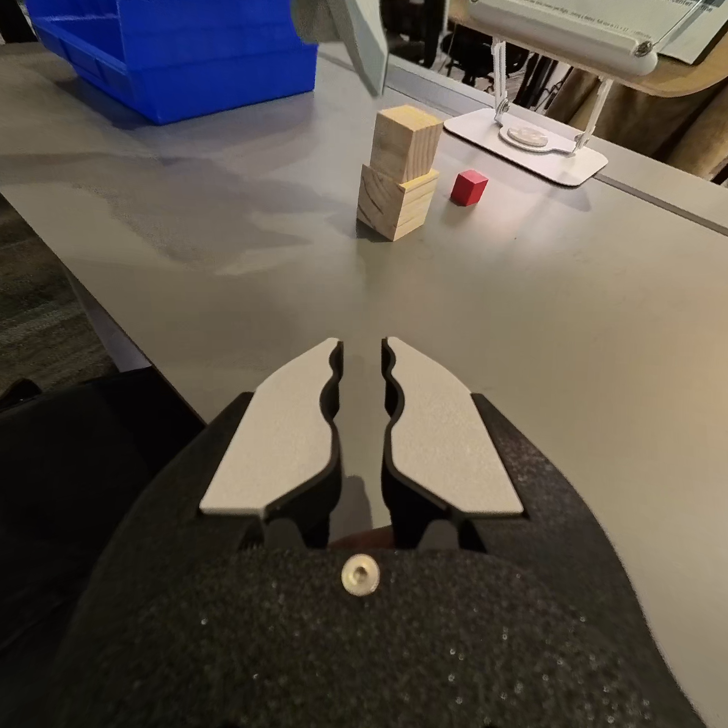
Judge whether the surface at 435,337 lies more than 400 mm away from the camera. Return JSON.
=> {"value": false}
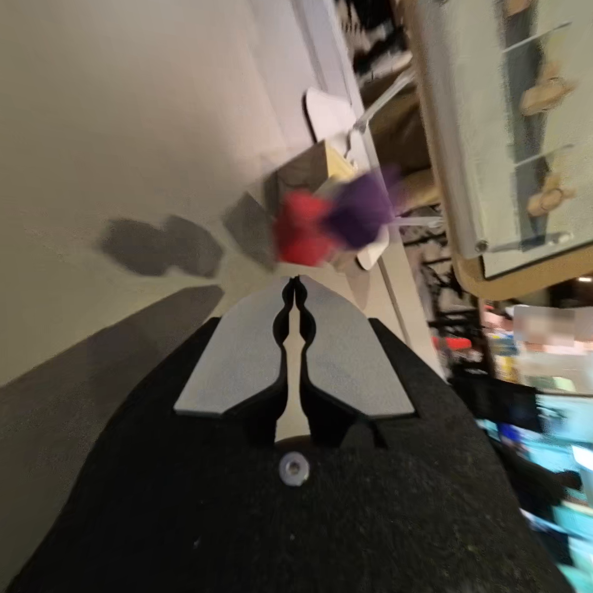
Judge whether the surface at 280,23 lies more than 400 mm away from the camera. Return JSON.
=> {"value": false}
